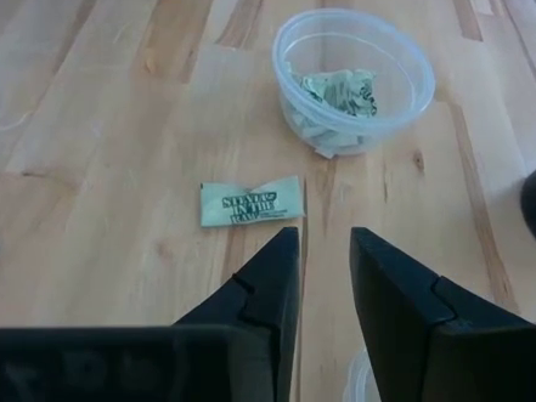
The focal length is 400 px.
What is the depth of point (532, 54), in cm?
39.5
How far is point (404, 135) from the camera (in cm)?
29.9
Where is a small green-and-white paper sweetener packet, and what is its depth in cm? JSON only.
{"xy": [233, 205], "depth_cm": 23.5}
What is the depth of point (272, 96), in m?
0.292
